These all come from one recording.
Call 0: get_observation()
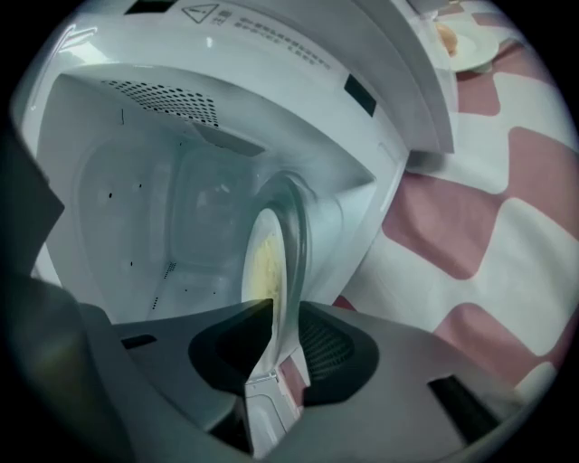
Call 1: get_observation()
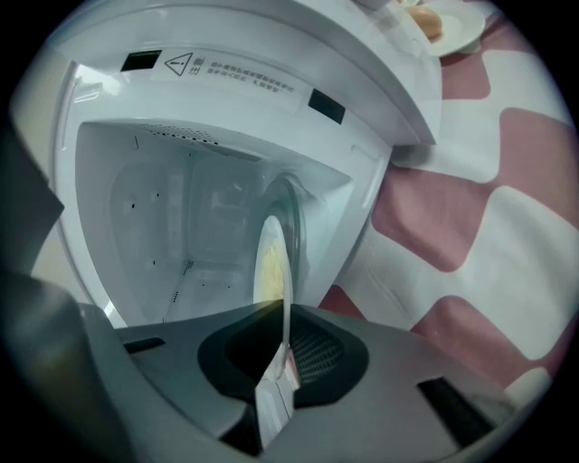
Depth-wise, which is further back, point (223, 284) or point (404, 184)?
point (223, 284)
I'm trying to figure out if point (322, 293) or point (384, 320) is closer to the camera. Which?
point (384, 320)
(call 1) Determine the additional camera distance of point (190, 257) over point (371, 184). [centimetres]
20.8 cm
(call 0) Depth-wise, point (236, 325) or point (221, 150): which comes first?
point (236, 325)
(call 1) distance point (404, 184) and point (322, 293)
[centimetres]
12.6 cm
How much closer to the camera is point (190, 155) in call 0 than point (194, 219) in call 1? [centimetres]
7.5 cm
